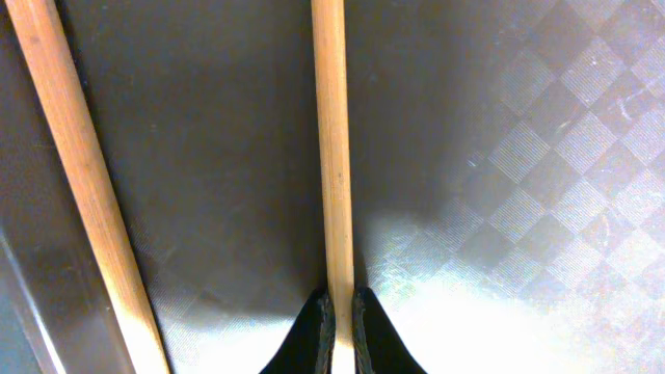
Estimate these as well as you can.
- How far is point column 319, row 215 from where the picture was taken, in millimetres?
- 87 millimetres
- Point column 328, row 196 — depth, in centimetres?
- 8.4 centimetres
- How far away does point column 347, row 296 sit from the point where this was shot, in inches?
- 3.4 inches
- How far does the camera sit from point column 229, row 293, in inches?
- 3.7 inches
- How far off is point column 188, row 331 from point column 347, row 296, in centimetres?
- 4.7 centimetres
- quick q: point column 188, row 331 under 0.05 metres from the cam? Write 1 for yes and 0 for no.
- 0
